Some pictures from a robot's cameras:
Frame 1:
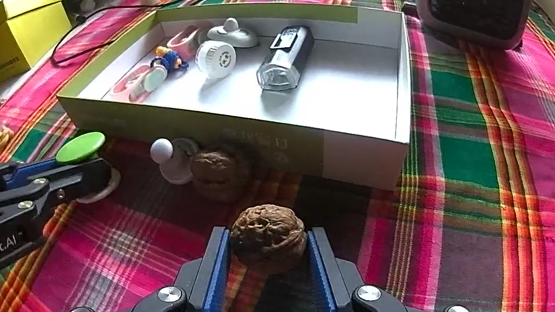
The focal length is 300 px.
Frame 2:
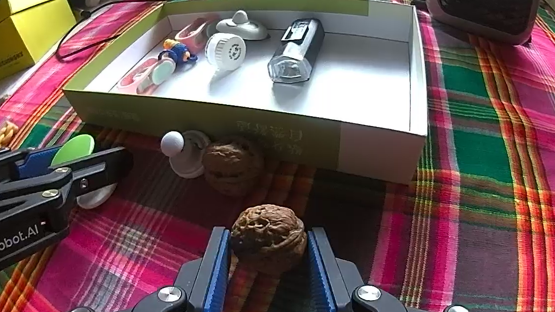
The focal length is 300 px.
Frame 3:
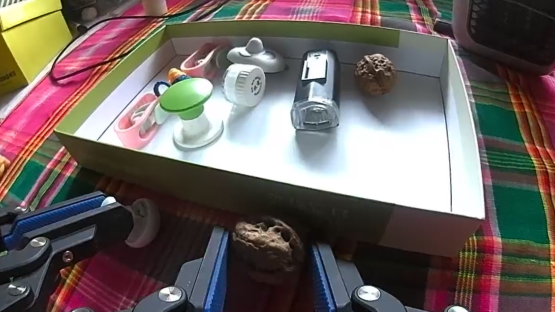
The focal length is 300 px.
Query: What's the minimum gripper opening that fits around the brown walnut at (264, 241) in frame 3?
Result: 0.022 m
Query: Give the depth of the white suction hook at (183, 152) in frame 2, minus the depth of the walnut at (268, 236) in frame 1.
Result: 0.048 m
